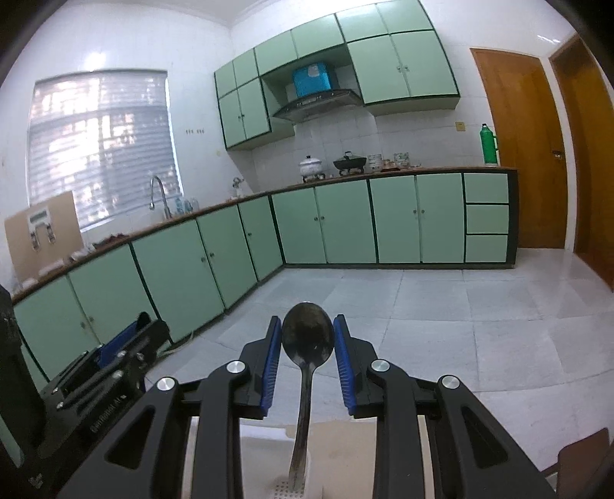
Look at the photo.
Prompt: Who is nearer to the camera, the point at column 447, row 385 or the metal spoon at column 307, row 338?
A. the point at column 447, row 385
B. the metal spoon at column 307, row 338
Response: A

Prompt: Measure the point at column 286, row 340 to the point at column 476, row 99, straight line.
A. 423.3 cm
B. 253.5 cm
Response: B

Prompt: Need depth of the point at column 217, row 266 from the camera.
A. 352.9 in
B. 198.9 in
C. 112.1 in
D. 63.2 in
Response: D

